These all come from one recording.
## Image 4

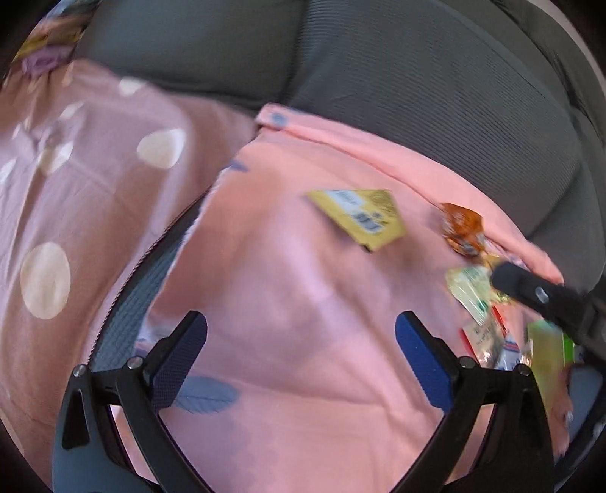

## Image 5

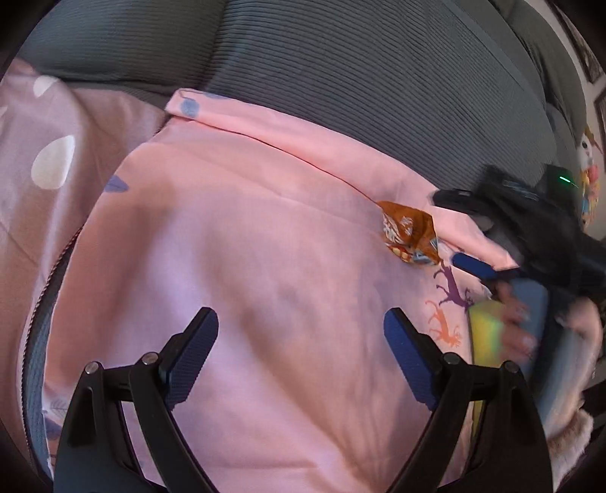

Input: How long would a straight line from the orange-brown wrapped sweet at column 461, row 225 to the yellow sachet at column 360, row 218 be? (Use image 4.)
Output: 0.162 meters
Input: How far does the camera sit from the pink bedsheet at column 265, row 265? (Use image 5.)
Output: 0.185 meters
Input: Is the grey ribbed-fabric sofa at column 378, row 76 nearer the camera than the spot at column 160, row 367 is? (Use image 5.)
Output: Nope
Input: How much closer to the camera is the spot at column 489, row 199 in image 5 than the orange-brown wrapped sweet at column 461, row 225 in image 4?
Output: 0.131 meters
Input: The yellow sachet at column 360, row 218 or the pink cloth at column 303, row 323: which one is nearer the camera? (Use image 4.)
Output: The pink cloth
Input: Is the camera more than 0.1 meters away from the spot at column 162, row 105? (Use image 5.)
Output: Yep
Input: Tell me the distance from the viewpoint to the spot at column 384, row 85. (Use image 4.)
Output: 0.268 meters
